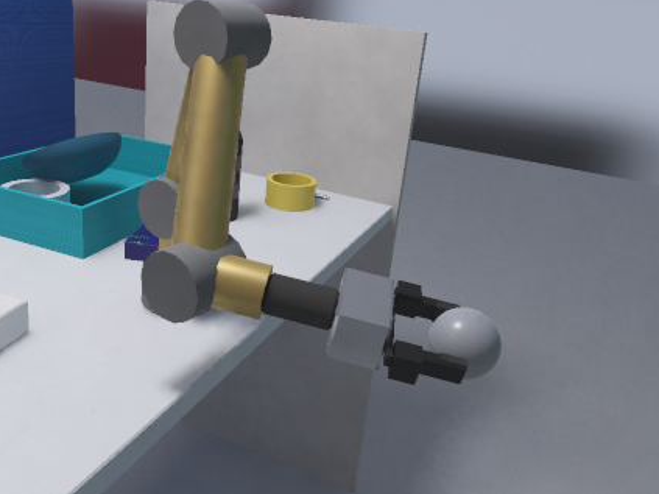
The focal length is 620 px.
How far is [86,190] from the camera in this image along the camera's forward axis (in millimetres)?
1101

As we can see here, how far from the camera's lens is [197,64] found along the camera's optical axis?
0.607 meters

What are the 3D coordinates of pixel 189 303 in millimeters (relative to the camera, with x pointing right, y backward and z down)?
(-126, -558, 50)

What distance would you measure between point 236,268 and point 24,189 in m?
0.573

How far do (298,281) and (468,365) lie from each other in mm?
170

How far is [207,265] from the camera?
0.566 meters

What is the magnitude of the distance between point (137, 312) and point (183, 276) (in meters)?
0.215

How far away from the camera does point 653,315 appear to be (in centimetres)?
257.8

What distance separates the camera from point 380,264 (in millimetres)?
1275

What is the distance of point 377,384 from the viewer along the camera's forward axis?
1.902 m

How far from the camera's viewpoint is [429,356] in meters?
0.559

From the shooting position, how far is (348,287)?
58.9cm

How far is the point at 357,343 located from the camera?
1.857ft

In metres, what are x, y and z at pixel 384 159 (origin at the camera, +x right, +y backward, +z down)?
(0.105, -1.201, -0.169)

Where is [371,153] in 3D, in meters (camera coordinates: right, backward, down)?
(0.081, -1.207, -0.182)

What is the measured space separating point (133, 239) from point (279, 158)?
486mm
